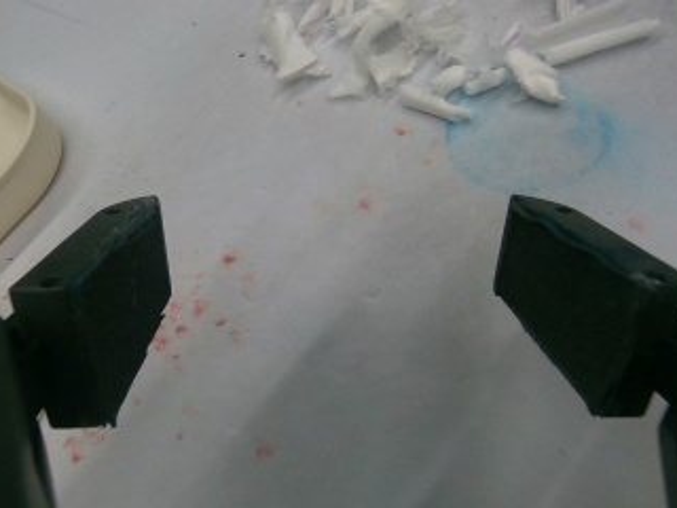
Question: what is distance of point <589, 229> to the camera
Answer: 0.081 metres, roughly.

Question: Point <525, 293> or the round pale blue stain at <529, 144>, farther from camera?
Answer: It would be the round pale blue stain at <529, 144>.

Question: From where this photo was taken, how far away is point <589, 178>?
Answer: 0.128 metres from the camera.

